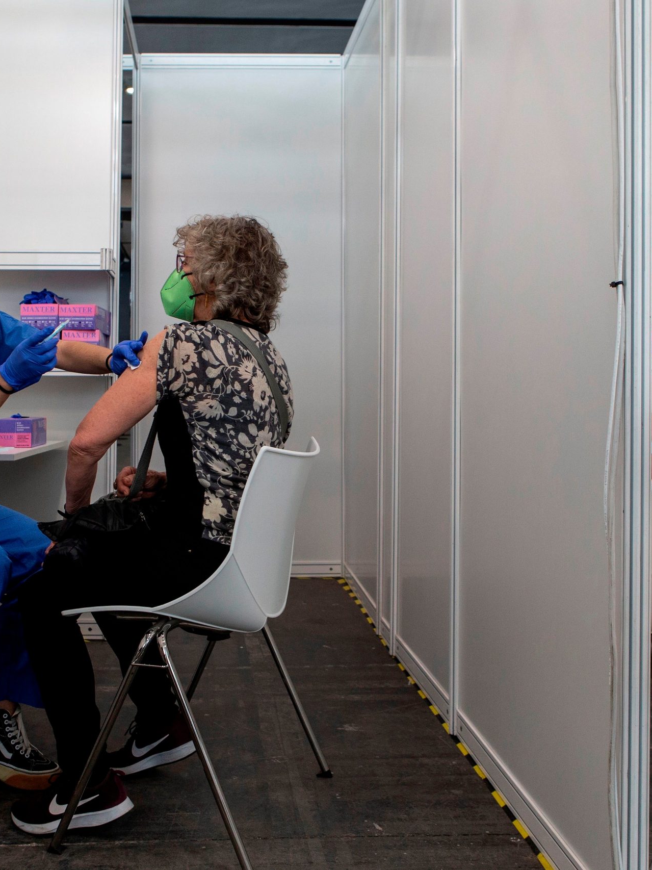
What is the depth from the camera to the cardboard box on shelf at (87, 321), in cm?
306.4
